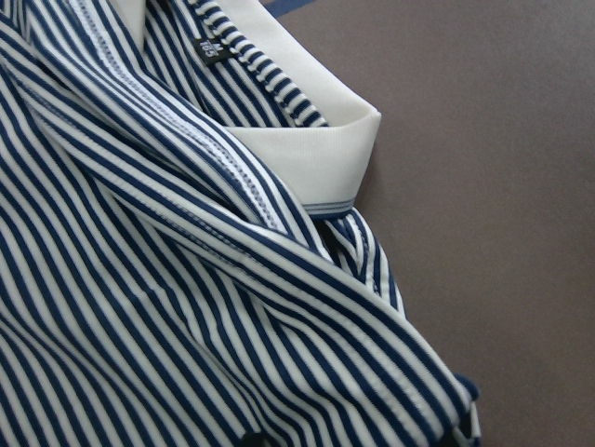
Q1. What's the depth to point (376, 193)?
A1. It's roughly 0.182 meters from the lens.

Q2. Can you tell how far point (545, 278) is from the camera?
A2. It's 0.168 meters away.

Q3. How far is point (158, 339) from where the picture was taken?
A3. I'd say 0.157 meters.

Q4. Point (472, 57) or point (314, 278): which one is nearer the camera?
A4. Point (314, 278), it seems.

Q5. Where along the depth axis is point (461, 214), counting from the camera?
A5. That's 0.178 meters.

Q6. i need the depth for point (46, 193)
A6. Around 0.178 meters.

